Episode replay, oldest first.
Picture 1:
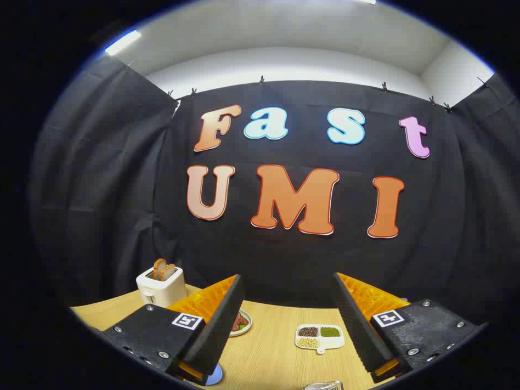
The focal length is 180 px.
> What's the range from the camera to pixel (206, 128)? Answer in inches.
The depth is 38.8 inches.
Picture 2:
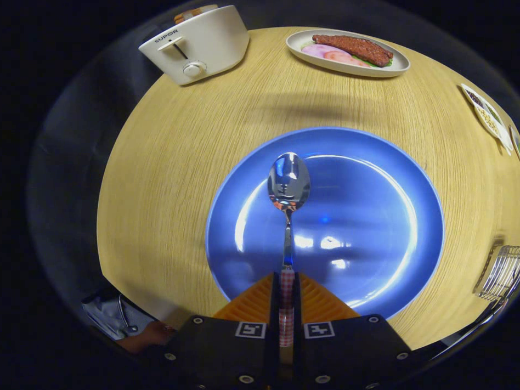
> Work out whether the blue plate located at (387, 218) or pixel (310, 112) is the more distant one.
Pixel (310, 112) sits farther back.
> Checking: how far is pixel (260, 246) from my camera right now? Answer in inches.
6.3 inches.
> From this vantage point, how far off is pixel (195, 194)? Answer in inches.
Close to 7.8 inches.
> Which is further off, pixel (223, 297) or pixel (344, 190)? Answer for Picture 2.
Pixel (223, 297) is the farther one.
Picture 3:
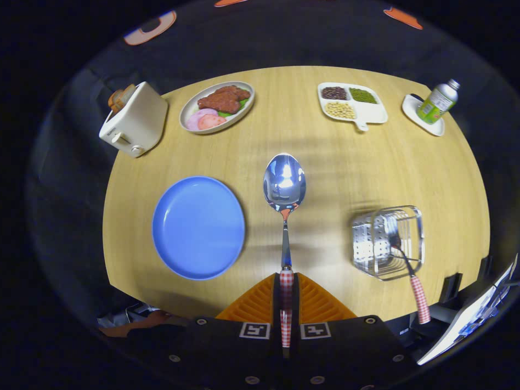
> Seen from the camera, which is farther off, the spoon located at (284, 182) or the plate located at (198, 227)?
The plate is further.
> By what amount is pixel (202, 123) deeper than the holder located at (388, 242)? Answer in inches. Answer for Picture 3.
Looks like 6.6 inches.
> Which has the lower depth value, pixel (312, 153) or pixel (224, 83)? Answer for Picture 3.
It's pixel (312, 153).
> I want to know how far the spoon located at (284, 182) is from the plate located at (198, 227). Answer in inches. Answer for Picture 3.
Close to 8.8 inches.
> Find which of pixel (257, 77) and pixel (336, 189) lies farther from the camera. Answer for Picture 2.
Pixel (257, 77).
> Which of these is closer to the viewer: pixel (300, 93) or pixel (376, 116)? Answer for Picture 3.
Pixel (376, 116) is closer to the camera.
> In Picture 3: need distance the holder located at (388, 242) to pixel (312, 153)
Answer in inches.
Just about 8.8 inches.
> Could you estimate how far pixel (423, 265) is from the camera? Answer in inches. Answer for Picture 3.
Pixel (423, 265) sits about 7.9 inches away.
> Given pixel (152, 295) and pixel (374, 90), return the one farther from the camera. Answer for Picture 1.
It's pixel (374, 90).
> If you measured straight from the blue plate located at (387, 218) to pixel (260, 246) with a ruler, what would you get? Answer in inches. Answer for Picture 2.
Just about 4.8 inches.
